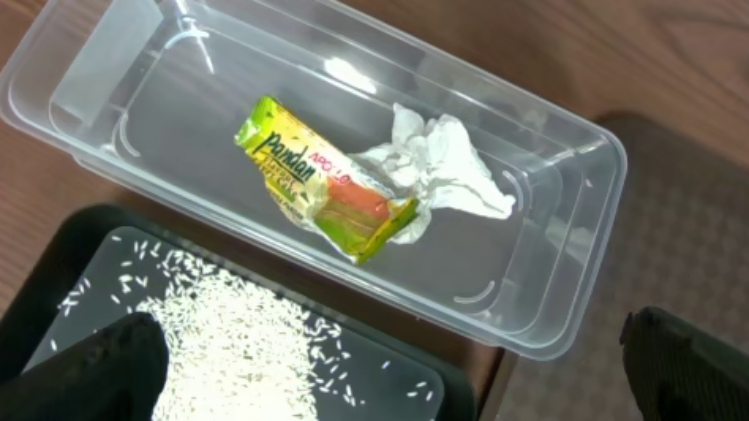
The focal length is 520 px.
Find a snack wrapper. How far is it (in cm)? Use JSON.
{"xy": [332, 200], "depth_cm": 33.6}
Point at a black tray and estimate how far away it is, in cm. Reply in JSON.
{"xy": [33, 323], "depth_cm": 30.7}
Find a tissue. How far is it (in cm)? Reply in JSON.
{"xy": [427, 163], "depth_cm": 33.9}
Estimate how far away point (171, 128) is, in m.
0.36
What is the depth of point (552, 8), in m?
0.43
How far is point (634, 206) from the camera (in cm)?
39.5
